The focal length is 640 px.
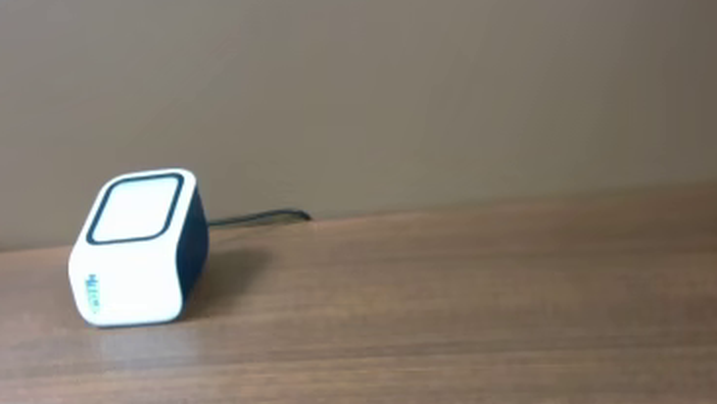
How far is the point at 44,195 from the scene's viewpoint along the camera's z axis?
66.5 centimetres

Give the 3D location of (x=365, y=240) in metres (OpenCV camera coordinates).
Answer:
(0.007, 0.036, 0.587)

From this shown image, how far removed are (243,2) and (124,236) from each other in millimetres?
228

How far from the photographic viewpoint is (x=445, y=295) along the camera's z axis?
1.577 ft

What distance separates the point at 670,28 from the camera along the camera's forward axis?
21.62 inches

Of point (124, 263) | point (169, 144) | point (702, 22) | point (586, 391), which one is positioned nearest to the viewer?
point (586, 391)

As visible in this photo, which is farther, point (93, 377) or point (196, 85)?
point (196, 85)

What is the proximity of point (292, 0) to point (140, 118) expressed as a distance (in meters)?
0.189

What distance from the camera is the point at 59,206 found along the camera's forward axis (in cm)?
66.9

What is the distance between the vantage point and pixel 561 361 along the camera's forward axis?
0.390m

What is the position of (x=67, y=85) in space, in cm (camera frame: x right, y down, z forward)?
(-27.7, -11.0, 61.4)

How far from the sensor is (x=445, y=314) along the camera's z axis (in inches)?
18.02

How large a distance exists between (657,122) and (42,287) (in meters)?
0.592

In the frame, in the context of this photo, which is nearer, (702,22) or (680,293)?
(680,293)

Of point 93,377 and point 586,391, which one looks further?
point 93,377

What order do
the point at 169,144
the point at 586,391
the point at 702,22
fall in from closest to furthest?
the point at 586,391 → the point at 702,22 → the point at 169,144

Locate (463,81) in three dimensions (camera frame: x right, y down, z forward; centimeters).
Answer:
(9.5, -10.8, 58.2)

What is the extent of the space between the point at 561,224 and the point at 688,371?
0.213 m

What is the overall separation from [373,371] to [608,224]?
0.266 m

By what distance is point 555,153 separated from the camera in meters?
0.602

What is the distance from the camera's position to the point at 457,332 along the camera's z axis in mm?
435

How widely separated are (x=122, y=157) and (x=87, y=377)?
0.852 ft

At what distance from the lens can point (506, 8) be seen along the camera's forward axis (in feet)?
1.819
